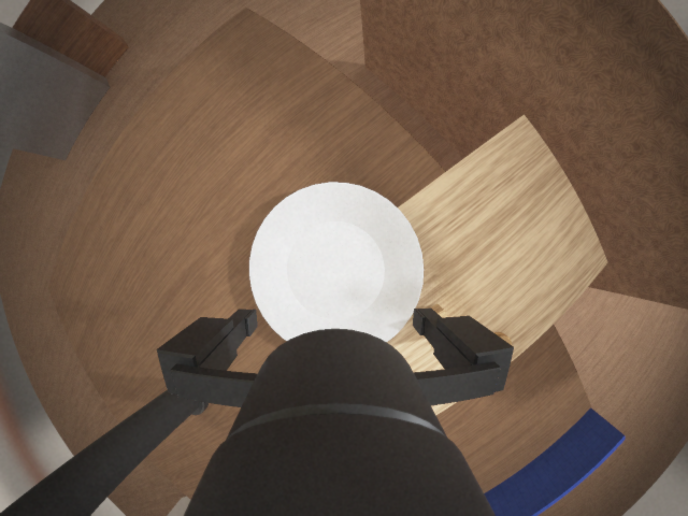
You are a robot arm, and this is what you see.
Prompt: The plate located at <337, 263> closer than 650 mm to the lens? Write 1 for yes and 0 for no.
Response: 1

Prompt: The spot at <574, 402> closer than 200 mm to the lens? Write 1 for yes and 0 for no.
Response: 0

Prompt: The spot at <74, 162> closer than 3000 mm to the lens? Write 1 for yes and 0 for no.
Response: 1

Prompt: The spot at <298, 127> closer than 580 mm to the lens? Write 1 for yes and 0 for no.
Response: 1

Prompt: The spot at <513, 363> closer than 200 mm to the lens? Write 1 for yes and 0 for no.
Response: 0

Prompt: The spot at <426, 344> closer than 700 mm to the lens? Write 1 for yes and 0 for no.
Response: 1

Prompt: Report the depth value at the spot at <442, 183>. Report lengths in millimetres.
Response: 379

